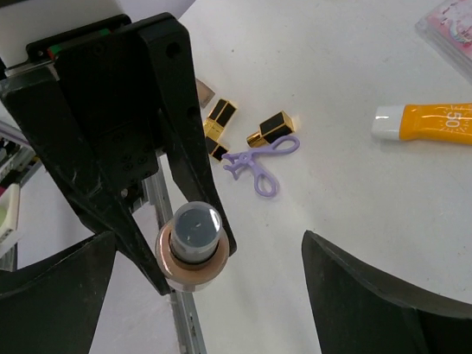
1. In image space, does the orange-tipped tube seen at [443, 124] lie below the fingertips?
no
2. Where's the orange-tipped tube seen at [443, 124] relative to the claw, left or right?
right
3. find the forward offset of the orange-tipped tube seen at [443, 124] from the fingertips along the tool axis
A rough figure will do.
6 in
